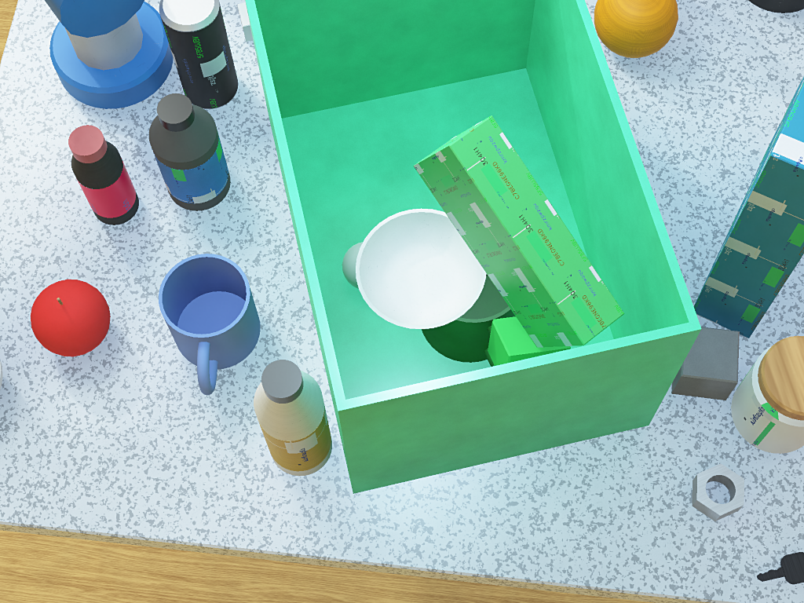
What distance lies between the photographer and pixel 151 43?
1207mm

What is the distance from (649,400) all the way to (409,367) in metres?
0.213

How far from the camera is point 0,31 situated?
83.57 inches

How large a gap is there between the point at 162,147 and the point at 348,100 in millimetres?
204

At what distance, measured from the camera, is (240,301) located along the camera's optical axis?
1.134m

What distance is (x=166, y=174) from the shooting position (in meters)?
1.125

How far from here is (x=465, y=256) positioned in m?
1.031

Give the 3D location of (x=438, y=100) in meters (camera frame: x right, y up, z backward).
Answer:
(0.035, 0.193, -1.216)

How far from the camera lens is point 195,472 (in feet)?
3.530

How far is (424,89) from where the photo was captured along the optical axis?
1221 mm

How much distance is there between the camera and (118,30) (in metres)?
1.154

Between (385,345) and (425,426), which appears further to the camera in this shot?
(385,345)

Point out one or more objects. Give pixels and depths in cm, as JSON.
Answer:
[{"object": "box", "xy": [518, 237], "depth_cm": 88.7}, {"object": "cube", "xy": [710, 366], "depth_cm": 105.8}]

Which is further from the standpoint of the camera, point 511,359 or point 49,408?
point 49,408

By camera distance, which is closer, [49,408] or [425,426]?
[425,426]

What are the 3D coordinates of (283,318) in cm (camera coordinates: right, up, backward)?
(-10.6, -1.5, -113.1)

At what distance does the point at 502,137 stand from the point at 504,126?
0.321 metres

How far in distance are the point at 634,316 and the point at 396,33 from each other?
33.2cm
